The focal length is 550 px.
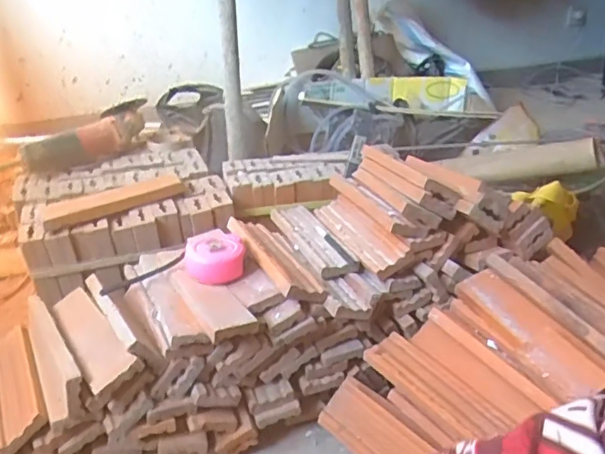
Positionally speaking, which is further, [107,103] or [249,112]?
[107,103]

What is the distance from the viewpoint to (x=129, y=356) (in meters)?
0.656

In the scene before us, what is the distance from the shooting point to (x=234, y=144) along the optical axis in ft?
4.693

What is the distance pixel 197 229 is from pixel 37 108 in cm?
118.3

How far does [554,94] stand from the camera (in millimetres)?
2126

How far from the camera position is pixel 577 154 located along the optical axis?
1110mm

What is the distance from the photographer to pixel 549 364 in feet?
2.150

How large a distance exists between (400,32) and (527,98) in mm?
737

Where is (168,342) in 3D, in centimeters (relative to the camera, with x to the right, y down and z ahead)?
(-16.5, 14.2, 67.8)

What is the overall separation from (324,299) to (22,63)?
1477 mm

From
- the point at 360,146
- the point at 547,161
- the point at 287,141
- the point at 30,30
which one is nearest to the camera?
the point at 360,146

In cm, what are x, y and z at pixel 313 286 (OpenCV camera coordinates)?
(1.4, 8.1, 74.9)

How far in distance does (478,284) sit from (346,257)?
0.632ft

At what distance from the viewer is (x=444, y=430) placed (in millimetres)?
670

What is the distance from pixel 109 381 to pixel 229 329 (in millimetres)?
152

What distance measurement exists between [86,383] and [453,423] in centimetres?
44.0

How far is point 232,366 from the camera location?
28.24 inches

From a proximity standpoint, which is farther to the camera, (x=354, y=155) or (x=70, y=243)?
(x=354, y=155)

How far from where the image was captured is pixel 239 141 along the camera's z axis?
1432 mm

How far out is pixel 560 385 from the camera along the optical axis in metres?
0.633

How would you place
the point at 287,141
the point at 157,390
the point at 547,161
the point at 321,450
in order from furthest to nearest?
the point at 287,141
the point at 547,161
the point at 321,450
the point at 157,390

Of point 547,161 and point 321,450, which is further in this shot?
point 547,161

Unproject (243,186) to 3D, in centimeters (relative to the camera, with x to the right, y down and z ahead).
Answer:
(-10.6, -7.3, 98.4)
